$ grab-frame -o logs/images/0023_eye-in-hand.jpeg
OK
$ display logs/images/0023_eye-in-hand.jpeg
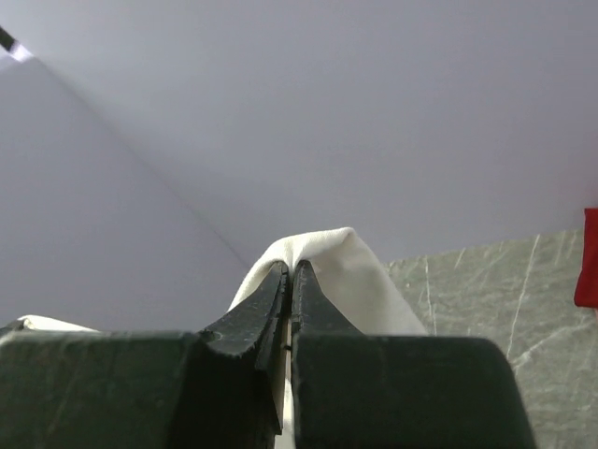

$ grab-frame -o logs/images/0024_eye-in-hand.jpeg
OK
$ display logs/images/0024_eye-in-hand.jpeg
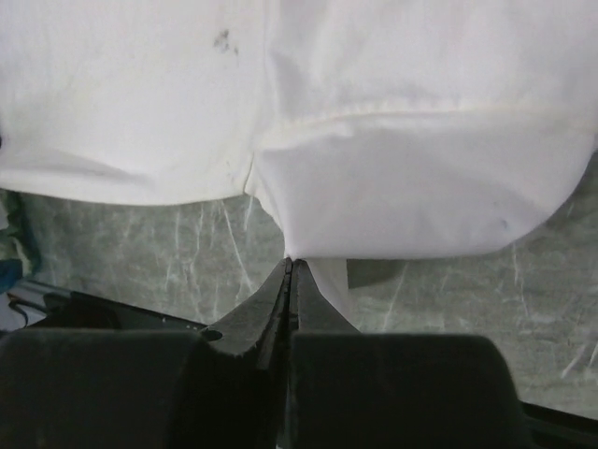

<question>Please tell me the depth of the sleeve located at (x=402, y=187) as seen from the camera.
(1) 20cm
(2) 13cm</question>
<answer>(1) 20cm</answer>
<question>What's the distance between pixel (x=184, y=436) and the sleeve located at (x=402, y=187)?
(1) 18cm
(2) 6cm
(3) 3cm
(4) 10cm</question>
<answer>(1) 18cm</answer>
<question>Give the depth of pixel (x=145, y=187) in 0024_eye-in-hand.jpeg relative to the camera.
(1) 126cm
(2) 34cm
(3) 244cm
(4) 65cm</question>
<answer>(2) 34cm</answer>
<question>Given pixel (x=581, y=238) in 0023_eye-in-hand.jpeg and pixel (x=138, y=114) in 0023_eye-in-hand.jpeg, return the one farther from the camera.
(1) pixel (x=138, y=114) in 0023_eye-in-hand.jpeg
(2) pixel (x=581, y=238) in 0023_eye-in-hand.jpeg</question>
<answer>(1) pixel (x=138, y=114) in 0023_eye-in-hand.jpeg</answer>
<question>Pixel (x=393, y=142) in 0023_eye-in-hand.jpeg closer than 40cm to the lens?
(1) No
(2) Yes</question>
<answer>(1) No</answer>
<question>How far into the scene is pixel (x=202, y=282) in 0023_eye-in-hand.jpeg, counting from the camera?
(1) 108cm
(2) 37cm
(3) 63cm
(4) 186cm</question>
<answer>(1) 108cm</answer>
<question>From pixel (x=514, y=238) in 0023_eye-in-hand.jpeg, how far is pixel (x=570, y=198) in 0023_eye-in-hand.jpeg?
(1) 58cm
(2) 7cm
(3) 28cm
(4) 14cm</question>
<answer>(4) 14cm</answer>
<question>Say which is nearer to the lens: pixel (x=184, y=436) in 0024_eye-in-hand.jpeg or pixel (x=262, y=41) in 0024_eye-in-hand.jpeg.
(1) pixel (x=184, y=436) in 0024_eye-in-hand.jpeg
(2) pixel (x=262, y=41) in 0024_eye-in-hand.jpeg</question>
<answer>(1) pixel (x=184, y=436) in 0024_eye-in-hand.jpeg</answer>
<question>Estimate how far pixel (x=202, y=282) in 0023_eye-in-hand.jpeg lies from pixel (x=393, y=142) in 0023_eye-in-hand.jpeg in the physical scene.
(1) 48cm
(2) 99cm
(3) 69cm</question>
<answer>(3) 69cm</answer>
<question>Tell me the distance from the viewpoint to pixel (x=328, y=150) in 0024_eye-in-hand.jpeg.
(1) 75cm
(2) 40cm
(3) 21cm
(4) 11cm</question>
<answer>(3) 21cm</answer>
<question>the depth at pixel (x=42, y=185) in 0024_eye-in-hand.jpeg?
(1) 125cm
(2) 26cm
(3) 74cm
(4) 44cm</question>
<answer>(4) 44cm</answer>
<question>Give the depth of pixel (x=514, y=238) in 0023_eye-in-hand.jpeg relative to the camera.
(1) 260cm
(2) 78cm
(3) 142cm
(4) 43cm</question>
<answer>(2) 78cm</answer>
